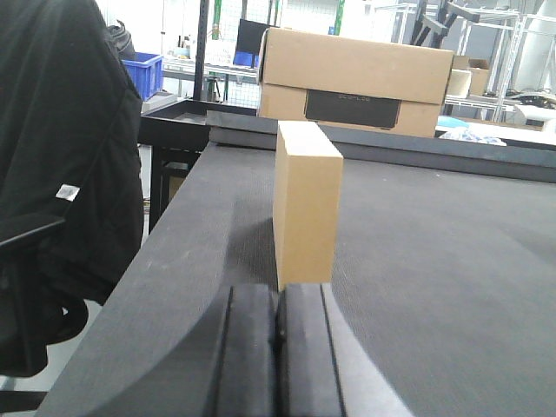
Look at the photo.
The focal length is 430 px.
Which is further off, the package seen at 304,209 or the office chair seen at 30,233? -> The office chair
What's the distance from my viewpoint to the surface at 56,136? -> 86.9cm
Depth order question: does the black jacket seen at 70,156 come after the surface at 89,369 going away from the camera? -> Yes
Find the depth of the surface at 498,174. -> 107.4cm
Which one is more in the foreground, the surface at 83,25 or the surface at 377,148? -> The surface at 83,25
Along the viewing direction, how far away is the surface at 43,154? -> 86.4cm
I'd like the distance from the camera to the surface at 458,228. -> 66.8cm
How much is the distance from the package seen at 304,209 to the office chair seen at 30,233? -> 64.7cm
